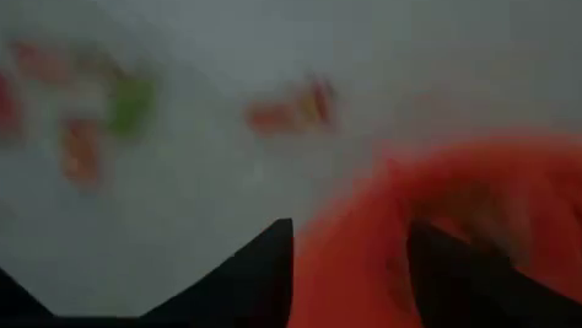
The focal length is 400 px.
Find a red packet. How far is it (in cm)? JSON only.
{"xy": [80, 128], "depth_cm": 26.9}
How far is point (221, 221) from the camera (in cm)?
25.6
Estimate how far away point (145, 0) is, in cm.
24.7
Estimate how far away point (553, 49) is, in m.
0.199
